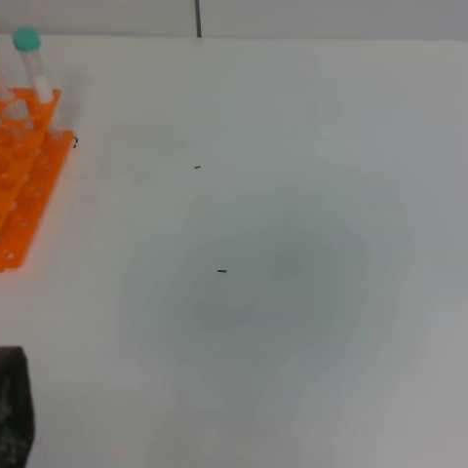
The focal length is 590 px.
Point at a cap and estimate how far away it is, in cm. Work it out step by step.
Position in the image: (26, 41)
Edge pixels: (13, 39), (39, 39)
Apparent span = 39 - 13 = 26 px
Physical span ≈ 2.1 cm
Distance from the camera = focal length · physical span / apparent span = 590 · 2.1 / 26 = 47.7 cm
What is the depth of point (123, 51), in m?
0.669
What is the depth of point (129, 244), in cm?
48.7
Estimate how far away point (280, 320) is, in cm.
44.0
